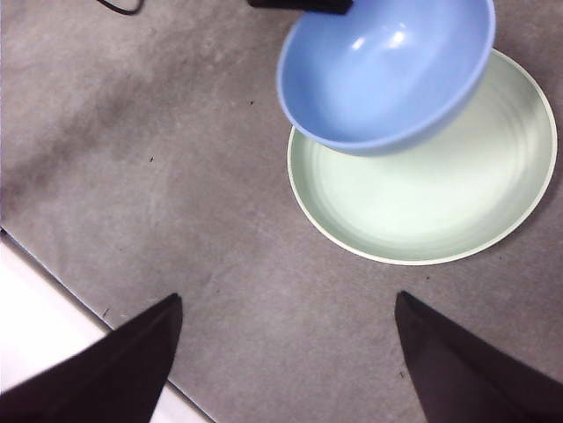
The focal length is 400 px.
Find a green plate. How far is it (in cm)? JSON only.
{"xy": [433, 203], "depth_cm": 31.5}
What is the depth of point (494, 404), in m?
0.073
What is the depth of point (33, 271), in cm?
41.3
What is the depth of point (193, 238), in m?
0.371
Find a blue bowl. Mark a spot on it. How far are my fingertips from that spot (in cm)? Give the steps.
Where the fingertips would meet: pixel (291, 305), depth ~ 12.3 cm
Blue bowl: pixel (374, 78), depth ~ 27.4 cm
Forward = object depth - fingertip depth = 27.4 - 12.3 = 15.1 cm
Right of the fingertips ~ 5.8 cm
Down from the fingertips ~ -12.0 cm
Distance = sqrt(forward**2 + right**2 + down**2) = sqrt(15.1**2 + 5.8**2 + (-12.0)**2) = 20.1 cm
